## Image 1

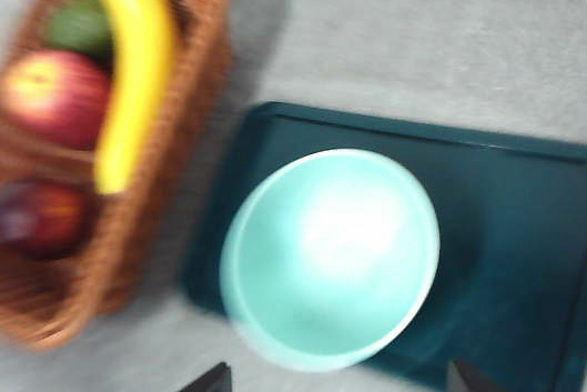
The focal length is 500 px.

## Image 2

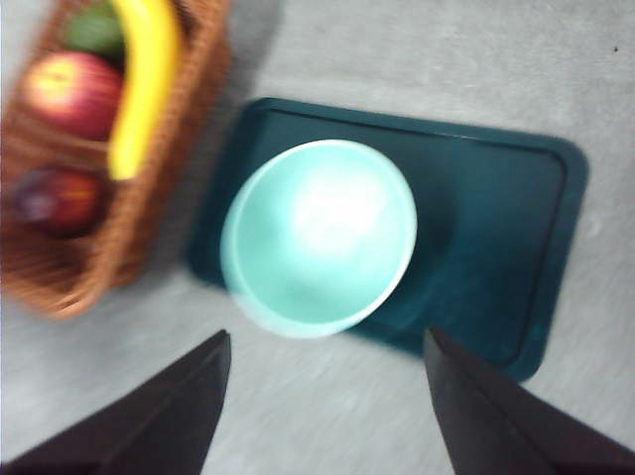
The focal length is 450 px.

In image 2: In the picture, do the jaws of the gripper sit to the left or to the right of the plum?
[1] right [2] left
[1]
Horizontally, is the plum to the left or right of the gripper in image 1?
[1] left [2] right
[1]
